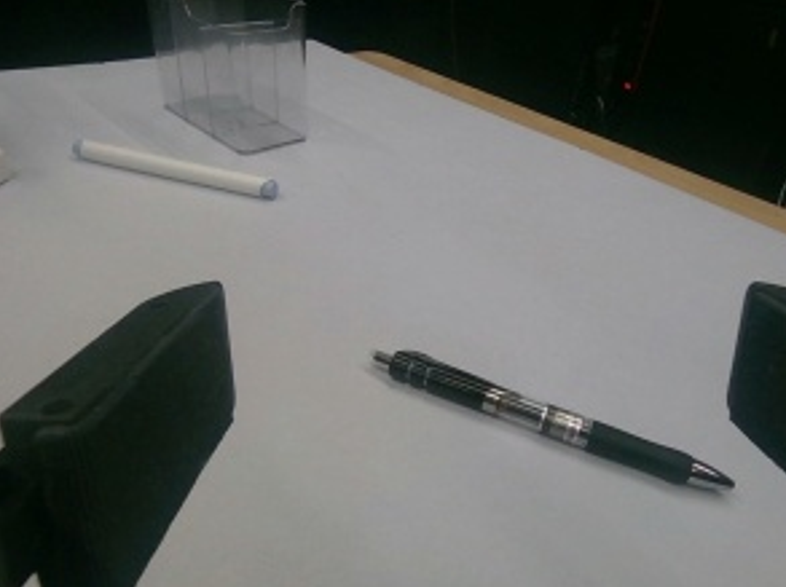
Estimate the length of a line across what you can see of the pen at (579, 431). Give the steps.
Actual size ≈ 14.5 cm
Endpoints: (373, 353), (727, 487)
Size in pixels = √((727 - 373)² + (487 - 353)²) = 379 px
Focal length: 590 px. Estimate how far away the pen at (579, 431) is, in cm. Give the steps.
Depth = focal length × actual size / size in pixels = 590 × 14.5 / 379 = 22.6 cm
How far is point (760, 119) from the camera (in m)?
1.80
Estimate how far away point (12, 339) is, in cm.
24.7
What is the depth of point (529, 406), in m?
0.23
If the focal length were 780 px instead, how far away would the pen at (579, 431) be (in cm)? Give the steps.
Depth = focal length × actual size / size in pixels = 780 × 14.5 / 379 = 29.8 cm
